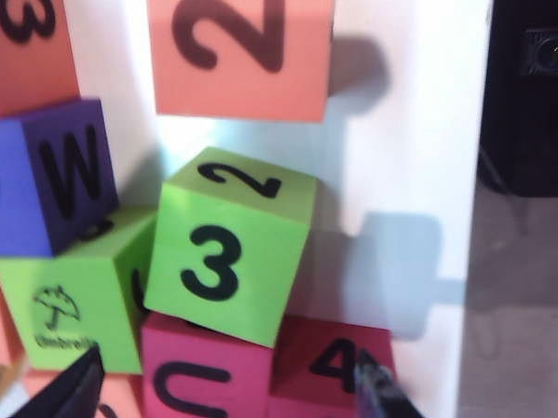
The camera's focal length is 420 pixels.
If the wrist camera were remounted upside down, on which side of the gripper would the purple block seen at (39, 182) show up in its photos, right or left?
Right
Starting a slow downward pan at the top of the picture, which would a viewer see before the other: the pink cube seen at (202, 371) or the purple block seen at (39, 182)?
The purple block
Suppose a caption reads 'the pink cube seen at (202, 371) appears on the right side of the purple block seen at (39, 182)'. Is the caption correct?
Yes
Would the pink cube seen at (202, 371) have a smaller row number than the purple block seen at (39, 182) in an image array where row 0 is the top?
No
